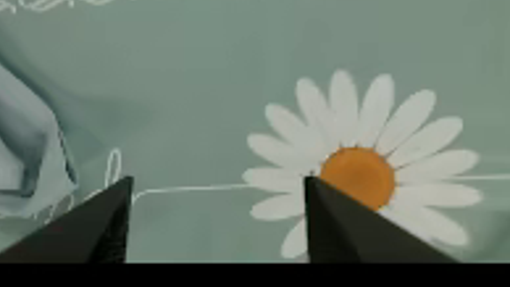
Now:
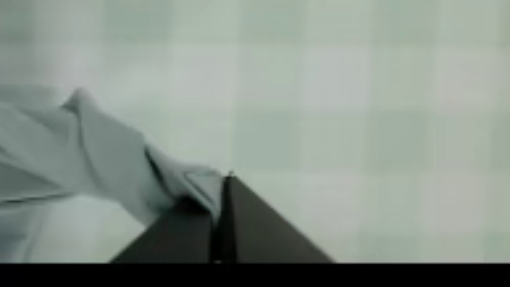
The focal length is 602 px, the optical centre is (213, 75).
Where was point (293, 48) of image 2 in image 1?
out of view
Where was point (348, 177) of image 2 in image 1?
out of view
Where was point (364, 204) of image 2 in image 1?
out of view
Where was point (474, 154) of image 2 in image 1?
out of view
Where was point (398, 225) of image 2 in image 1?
out of view
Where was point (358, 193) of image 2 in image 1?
out of view
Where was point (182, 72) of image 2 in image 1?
out of view
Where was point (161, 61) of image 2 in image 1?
out of view
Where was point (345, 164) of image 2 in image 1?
out of view
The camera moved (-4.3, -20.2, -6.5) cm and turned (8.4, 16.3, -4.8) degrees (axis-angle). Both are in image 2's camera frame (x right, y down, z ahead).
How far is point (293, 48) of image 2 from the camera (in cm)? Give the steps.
Same point in image 1: out of view, so can't triangulate
Depth by eye: about 36.2 cm
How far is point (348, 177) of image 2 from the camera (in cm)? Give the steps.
Same point in image 1: out of view, so can't triangulate
Depth by eye: about 37.2 cm
